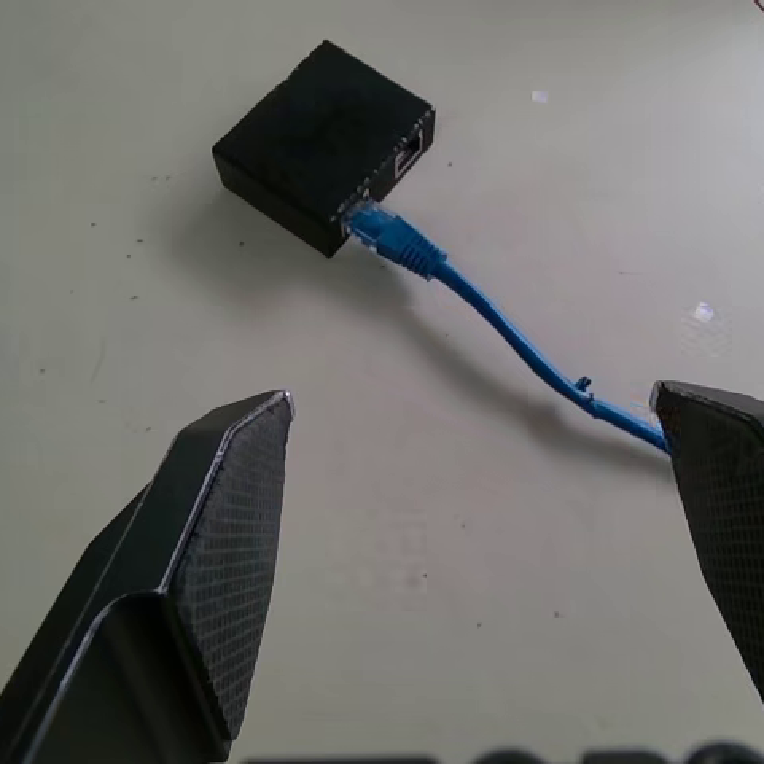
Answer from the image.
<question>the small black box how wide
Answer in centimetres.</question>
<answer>6</answer>
